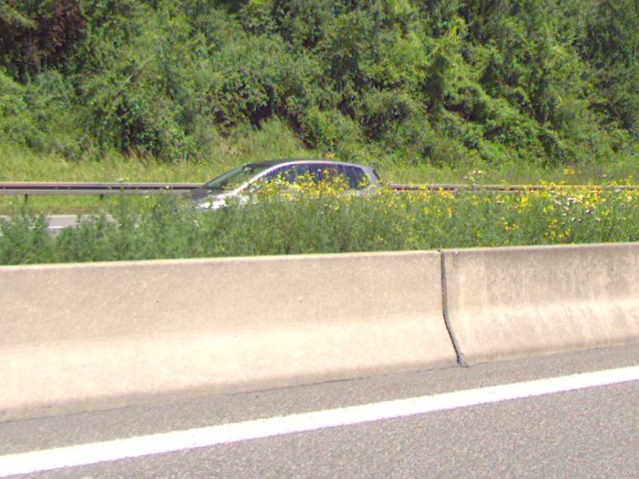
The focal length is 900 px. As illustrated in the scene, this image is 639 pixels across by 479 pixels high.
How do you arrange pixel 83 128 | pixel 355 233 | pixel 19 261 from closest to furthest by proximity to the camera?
pixel 19 261, pixel 355 233, pixel 83 128

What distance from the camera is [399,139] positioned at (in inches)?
1581

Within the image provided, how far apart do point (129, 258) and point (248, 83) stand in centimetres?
2803

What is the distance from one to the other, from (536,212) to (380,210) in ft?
6.31

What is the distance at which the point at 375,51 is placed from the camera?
4173 centimetres

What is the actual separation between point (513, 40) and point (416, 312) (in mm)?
41508

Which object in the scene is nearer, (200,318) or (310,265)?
(200,318)

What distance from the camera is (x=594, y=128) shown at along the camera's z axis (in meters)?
46.2

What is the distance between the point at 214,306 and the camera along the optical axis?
5.95 m

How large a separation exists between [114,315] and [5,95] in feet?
93.7

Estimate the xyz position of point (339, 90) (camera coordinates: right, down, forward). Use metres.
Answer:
(0.93, -6.72, 41.95)

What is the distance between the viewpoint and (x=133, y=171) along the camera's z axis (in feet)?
92.1

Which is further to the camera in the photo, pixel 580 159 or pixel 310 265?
pixel 580 159

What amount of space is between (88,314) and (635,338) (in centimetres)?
468

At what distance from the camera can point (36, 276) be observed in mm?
5355

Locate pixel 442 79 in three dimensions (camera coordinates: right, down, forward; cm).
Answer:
(602, -747, 4339)

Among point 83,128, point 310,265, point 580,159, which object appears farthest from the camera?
point 580,159

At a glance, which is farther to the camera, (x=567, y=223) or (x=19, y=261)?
(x=567, y=223)

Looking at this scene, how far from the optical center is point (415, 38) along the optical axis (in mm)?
45259

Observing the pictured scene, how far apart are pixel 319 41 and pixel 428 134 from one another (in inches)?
292

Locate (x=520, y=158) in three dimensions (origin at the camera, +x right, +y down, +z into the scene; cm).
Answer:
(926, -362, 4129)

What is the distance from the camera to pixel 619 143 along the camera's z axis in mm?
46958

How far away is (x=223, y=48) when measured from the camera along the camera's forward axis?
40.8 m
